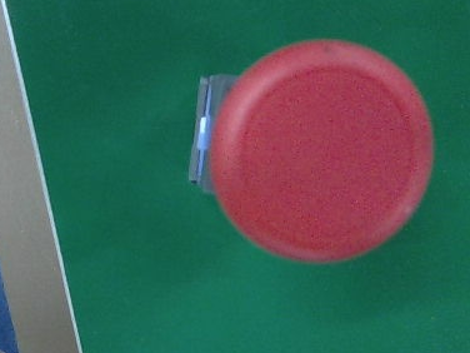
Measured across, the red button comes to 2 inches.
